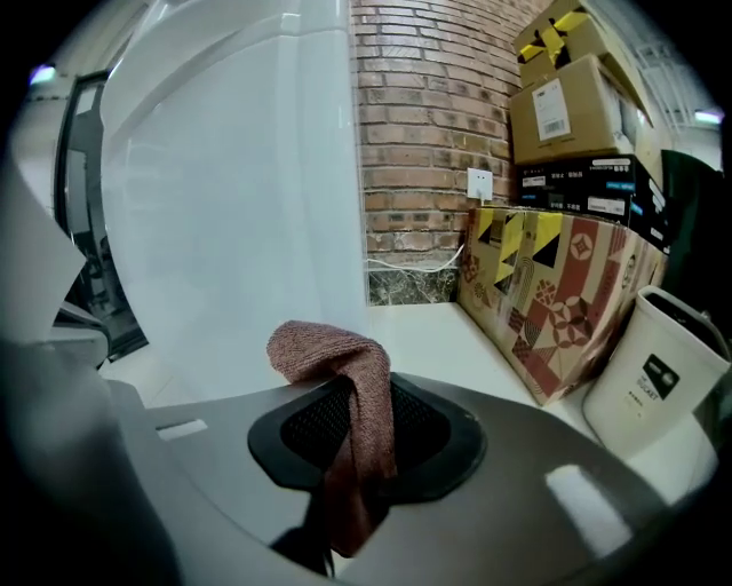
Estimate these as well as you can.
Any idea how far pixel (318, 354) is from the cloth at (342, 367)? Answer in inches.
Approximately 0.6 inches.
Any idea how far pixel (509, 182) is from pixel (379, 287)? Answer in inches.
Approximately 21.5 inches.
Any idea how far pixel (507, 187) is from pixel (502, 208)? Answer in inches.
Approximately 9.7 inches.
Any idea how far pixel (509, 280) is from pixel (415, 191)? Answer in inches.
Approximately 13.0 inches.
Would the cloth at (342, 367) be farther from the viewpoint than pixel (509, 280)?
no
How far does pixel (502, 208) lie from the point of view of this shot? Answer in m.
0.293 metres, roughly.
